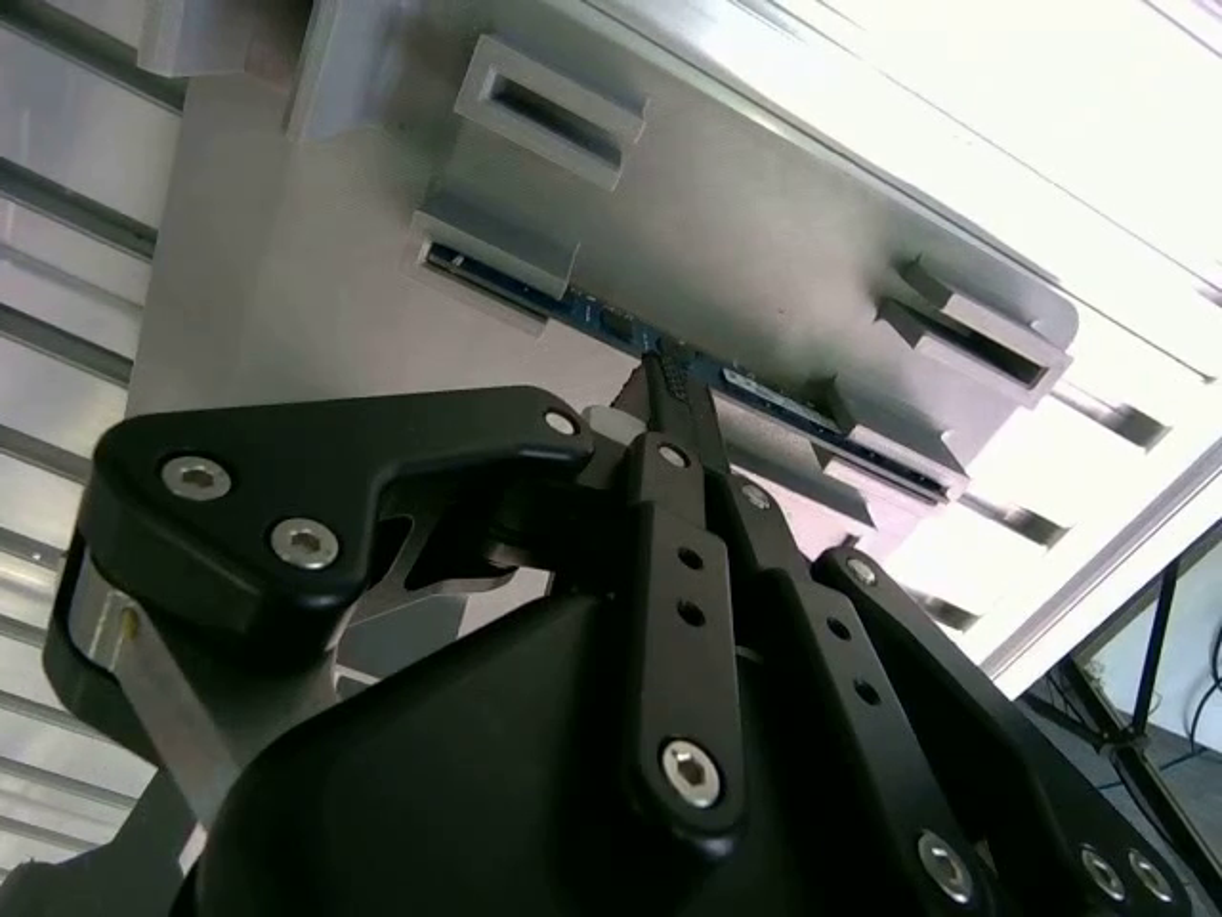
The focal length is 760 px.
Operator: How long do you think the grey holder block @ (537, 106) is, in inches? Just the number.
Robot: 1.4
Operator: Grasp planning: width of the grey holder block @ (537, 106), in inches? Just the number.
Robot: 0.6
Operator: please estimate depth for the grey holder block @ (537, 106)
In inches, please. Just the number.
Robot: 6.0
